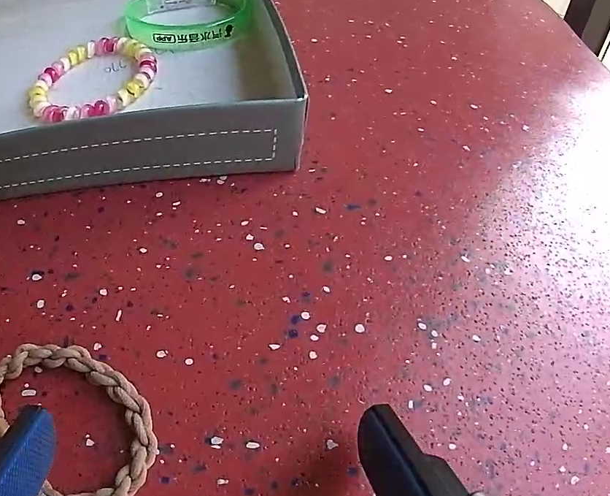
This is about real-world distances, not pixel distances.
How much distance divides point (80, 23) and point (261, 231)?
208mm

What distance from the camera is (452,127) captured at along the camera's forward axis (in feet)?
0.729

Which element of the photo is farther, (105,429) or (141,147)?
(141,147)

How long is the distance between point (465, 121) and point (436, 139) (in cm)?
3.0

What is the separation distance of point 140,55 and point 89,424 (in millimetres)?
181

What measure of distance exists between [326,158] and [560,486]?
0.526 feet

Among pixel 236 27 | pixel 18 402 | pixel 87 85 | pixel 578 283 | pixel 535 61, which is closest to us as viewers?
pixel 18 402

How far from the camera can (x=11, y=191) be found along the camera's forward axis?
0.508 feet

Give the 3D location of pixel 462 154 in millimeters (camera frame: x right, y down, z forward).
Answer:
(79, -46, 210)

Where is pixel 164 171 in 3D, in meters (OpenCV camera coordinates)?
(-0.054, -0.031, 0.168)

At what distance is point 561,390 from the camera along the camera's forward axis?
0.146 meters

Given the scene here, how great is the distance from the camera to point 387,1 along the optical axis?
31.4cm

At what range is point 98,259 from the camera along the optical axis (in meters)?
0.149

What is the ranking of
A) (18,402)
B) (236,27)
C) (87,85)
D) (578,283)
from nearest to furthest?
(18,402) → (578,283) → (87,85) → (236,27)

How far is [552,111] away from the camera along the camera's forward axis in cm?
25.7

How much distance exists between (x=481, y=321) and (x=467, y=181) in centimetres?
7.1

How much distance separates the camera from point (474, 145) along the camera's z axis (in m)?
0.216

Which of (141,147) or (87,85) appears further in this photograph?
(87,85)

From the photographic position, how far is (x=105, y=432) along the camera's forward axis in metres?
0.115

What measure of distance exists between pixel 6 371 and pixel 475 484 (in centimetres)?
15.5

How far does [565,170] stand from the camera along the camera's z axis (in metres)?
0.221

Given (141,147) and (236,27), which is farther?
(236,27)

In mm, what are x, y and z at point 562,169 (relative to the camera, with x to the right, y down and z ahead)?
(147, -46, 221)
